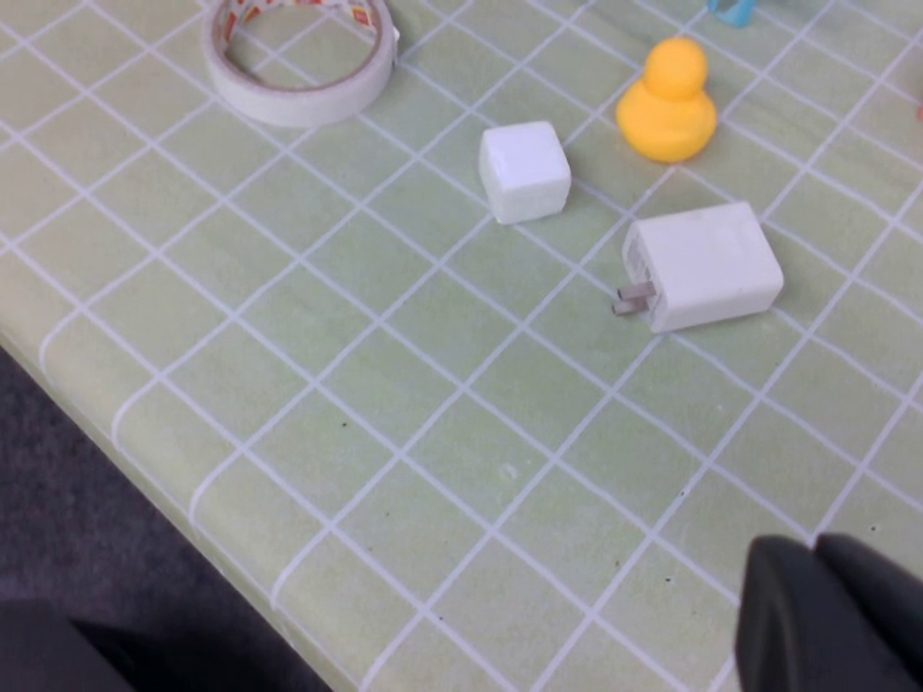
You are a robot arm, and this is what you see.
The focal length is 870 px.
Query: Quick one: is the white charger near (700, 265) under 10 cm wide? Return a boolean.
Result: True
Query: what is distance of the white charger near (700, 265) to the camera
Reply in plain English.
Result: Depth: 37.0 cm.
